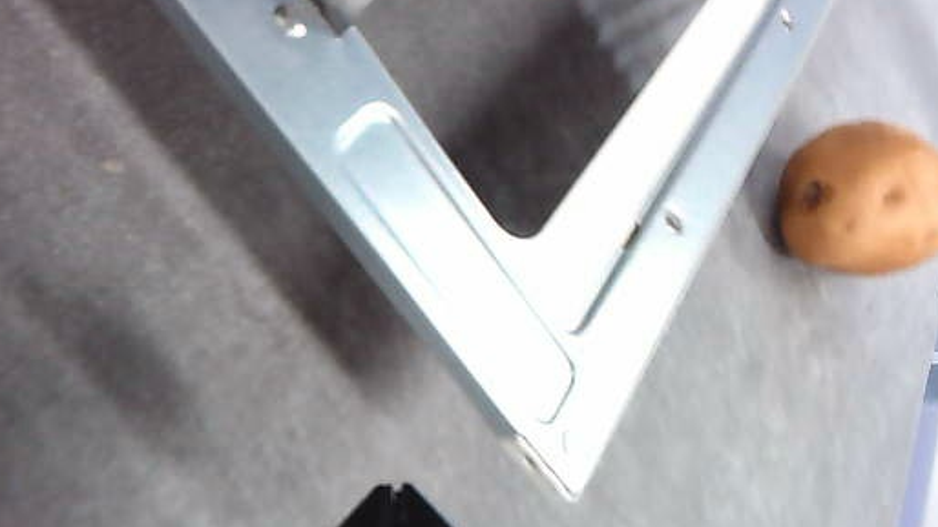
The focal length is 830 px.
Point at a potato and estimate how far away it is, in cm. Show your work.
Pixel: (867, 196)
Opposite edges: (867, 121), (867, 276)
Size in the image = 276 - 121 = 155 px
Real size ≈ 6.3 cm
Distance from the camera = focal length · real size / size in the image = 830 · 6.3 / 155 = 33.7 cm
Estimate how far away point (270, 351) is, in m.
0.185
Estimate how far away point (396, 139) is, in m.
0.159
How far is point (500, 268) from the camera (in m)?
0.171
